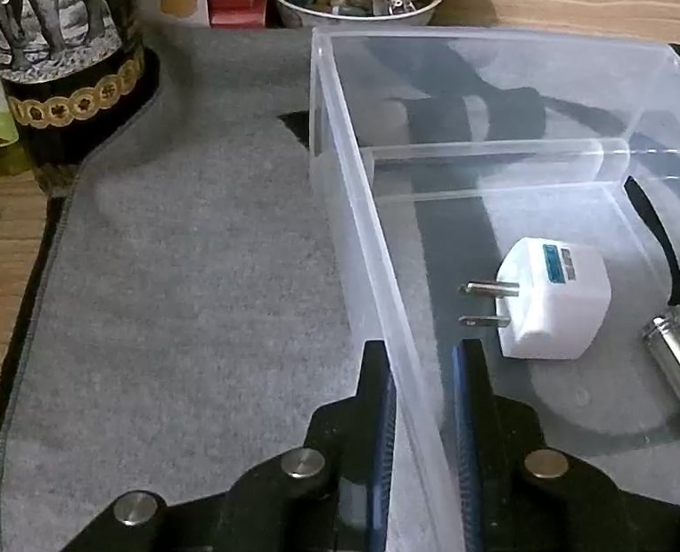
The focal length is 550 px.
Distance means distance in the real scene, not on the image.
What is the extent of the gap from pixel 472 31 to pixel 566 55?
44 mm

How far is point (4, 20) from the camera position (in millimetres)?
162

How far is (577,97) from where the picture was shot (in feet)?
0.704

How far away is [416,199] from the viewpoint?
238 millimetres

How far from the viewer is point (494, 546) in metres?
0.068

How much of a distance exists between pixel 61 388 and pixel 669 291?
0.251 meters

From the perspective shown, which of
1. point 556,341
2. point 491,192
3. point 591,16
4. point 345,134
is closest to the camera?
point 345,134

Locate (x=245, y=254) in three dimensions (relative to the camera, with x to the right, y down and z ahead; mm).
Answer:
(-38, -8, 217)

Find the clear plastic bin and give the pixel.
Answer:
(603,109)

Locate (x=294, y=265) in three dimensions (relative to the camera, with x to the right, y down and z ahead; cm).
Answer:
(-1.8, -0.4, 21.4)

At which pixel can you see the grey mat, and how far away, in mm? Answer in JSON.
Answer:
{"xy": [211, 269], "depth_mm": 212}

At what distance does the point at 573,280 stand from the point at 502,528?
0.112 metres

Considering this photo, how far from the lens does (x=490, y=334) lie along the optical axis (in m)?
0.198

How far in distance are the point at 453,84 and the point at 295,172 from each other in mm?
80

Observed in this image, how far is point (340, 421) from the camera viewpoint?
0.095m

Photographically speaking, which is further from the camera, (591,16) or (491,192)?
(591,16)

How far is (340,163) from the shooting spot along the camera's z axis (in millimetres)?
143

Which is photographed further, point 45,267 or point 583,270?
point 45,267

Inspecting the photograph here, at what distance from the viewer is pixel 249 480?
3.08 inches
